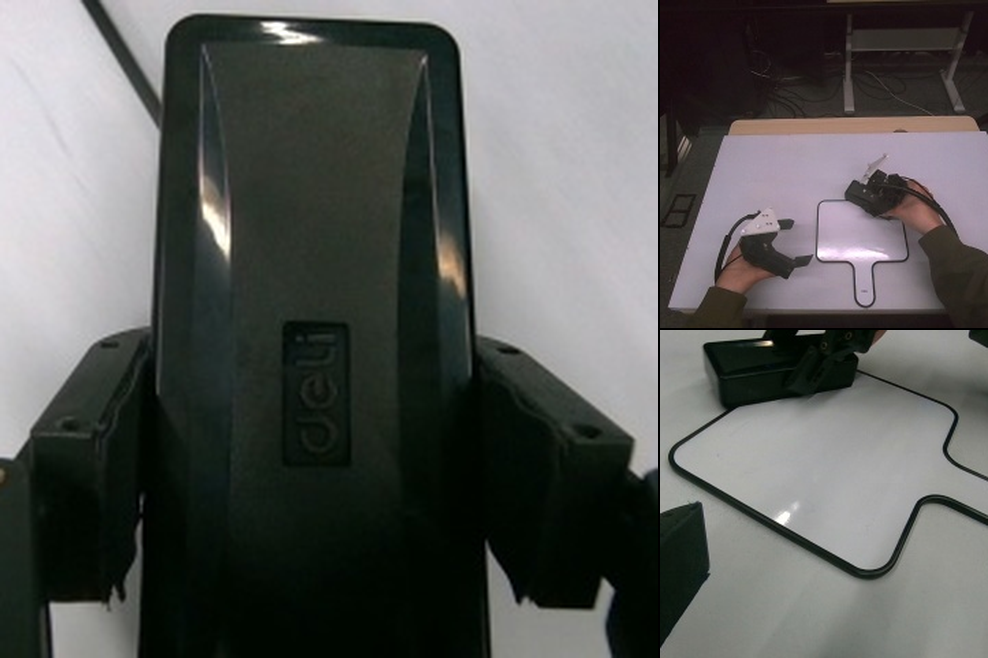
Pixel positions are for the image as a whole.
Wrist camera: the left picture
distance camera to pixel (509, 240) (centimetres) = 14.6
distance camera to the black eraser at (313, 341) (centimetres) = 8.2
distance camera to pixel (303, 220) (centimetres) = 8.5
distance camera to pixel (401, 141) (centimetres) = 8.9
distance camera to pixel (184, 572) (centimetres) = 7.4
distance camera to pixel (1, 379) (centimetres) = 10.5
